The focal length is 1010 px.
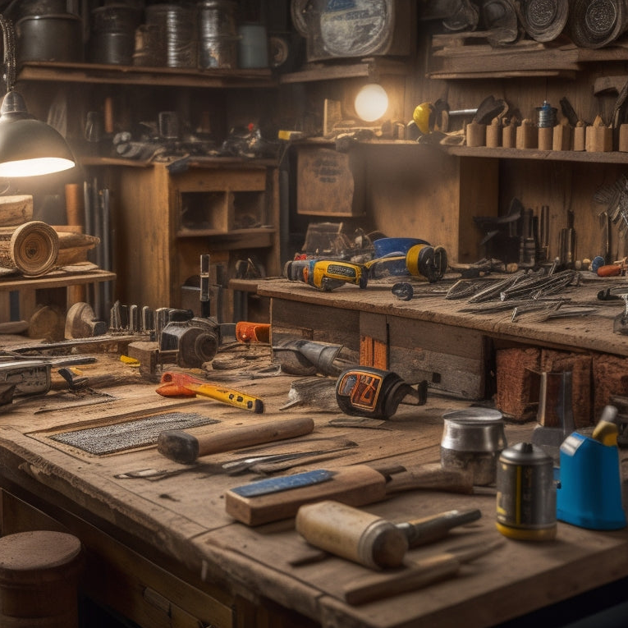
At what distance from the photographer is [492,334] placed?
273 centimetres

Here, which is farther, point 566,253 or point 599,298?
point 566,253

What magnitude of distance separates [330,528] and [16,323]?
2798 millimetres

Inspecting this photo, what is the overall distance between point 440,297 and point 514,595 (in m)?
1.68

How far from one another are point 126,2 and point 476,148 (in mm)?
2159

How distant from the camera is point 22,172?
3.77 metres

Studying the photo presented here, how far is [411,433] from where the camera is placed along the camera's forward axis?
2.49 meters

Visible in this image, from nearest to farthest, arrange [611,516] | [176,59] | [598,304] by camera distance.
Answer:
1. [611,516]
2. [598,304]
3. [176,59]

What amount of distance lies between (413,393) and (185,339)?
0.84 metres

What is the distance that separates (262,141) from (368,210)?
663 millimetres

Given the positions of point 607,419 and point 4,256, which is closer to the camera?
point 607,419

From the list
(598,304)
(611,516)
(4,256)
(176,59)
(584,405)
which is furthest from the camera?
(176,59)

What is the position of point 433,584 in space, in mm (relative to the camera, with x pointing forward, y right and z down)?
(1595, 188, 428)

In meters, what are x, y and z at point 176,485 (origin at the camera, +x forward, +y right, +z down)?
(2.07, -0.28, 0.35)

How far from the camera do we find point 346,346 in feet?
10.6

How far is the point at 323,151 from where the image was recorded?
16.7ft

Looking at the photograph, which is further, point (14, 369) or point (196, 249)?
point (196, 249)

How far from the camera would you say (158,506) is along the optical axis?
1929 mm

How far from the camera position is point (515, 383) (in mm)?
2647

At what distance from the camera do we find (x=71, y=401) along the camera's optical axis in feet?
9.36

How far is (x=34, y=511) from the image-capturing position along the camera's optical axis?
2.70 metres

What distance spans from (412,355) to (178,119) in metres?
2.86

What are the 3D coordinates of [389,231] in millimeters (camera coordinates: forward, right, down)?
(5028, 376, -409)
